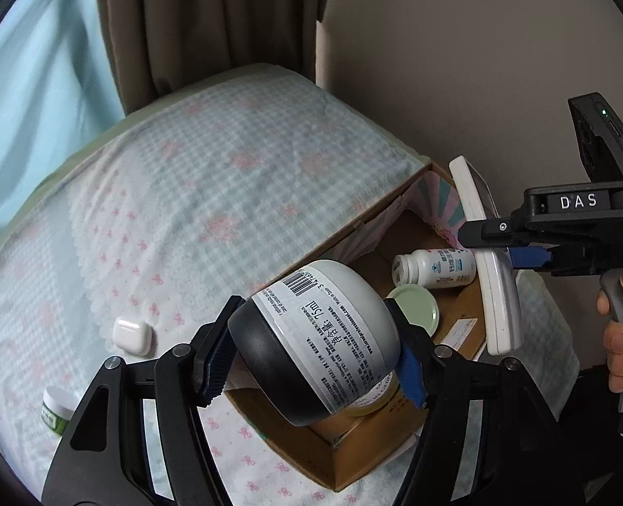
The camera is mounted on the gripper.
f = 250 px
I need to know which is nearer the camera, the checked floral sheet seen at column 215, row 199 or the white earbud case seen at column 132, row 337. white earbud case
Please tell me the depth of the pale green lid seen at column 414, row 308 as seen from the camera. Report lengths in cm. 24.4
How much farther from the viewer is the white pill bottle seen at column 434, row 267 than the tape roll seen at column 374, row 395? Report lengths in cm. 4.1
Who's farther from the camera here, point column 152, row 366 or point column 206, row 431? point column 206, row 431
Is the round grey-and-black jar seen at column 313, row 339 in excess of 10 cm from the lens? no
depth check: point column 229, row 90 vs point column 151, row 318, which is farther point column 229, row 90
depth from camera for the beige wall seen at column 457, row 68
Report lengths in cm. 34.3
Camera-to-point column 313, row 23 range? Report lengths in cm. 46.5
